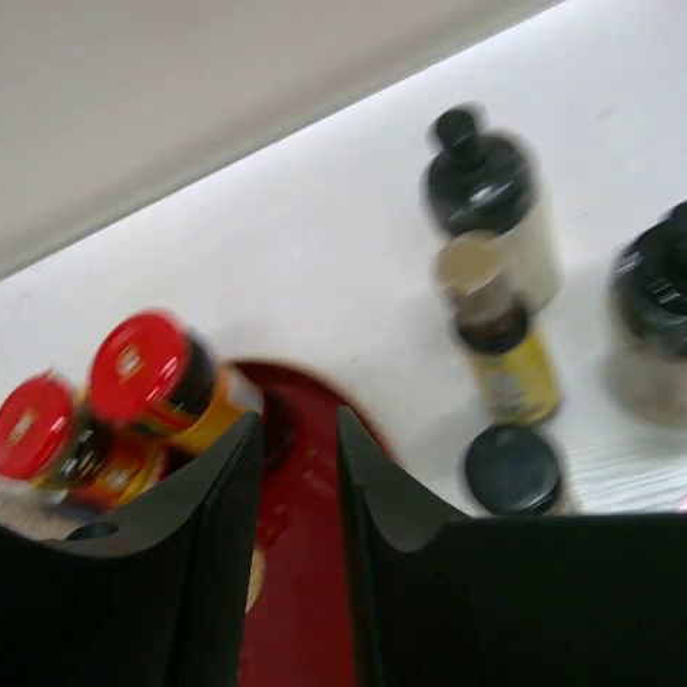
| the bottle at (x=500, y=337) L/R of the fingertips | right |
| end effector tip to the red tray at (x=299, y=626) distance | 24.3 centimeters |
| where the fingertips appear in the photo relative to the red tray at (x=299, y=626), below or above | above |
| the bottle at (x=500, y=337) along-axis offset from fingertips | 8.4 centimeters |
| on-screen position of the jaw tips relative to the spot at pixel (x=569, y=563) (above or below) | above |
